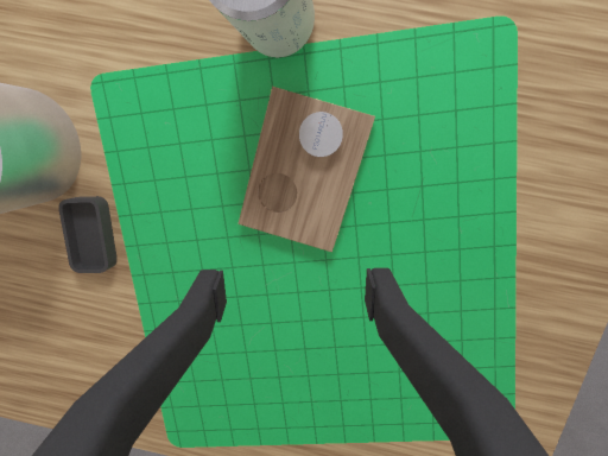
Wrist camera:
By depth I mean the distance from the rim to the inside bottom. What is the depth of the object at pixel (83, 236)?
~1.3 cm.

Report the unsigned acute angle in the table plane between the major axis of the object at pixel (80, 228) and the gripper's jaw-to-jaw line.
~88 degrees.

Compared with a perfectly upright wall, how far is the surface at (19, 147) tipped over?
~2 degrees.

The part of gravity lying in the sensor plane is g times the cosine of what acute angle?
~76 degrees.

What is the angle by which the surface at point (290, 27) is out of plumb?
~0 degrees.

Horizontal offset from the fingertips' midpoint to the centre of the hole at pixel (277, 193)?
~4.2 cm.

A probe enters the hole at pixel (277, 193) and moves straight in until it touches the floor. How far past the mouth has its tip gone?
~0.5 cm.

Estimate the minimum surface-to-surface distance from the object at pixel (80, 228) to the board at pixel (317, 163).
~14.0 cm.

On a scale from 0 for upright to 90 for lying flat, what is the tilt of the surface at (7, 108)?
~2 degrees.

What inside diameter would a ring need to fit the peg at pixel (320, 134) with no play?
~3.9 cm.

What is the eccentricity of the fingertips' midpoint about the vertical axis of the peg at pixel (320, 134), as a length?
~6.9 cm.

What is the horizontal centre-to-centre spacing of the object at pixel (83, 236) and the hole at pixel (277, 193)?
~20.7 cm.

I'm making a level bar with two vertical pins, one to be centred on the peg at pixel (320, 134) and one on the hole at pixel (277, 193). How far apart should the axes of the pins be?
~6.8 cm.

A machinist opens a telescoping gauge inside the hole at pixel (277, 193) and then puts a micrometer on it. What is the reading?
~3.8 cm.

